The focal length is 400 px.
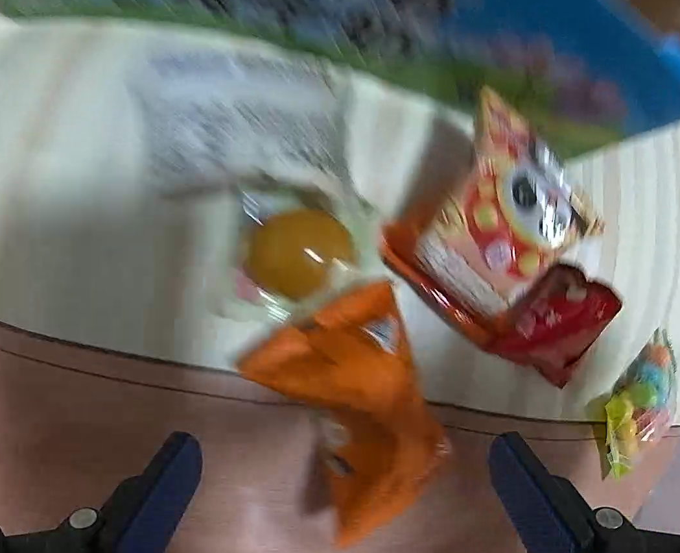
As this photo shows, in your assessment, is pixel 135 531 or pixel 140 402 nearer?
pixel 135 531

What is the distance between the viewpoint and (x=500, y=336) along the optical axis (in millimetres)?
203

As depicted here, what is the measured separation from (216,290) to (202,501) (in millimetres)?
124

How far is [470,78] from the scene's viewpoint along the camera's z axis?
0.188 m

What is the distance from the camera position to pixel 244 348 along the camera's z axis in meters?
0.197

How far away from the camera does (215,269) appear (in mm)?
190

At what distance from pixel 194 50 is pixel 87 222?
0.108 m

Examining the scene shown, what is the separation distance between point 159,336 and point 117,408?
46 millimetres

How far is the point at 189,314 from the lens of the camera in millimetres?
190

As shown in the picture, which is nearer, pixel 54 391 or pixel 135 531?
pixel 135 531

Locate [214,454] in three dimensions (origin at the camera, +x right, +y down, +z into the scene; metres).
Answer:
(-0.070, 0.097, 0.194)

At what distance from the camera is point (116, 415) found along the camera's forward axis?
0.174m

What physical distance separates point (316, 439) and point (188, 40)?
24.0 cm

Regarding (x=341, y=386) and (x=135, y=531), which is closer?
(x=135, y=531)

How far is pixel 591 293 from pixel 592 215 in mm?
43

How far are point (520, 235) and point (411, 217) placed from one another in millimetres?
61

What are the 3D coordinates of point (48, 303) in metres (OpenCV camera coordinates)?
(-0.150, 0.009, 0.162)

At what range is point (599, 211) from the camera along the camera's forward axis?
24.5cm

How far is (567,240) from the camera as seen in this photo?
185mm

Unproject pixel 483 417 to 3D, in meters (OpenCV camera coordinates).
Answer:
(0.089, 0.084, 0.220)

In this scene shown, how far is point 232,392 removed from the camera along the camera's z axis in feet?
0.648
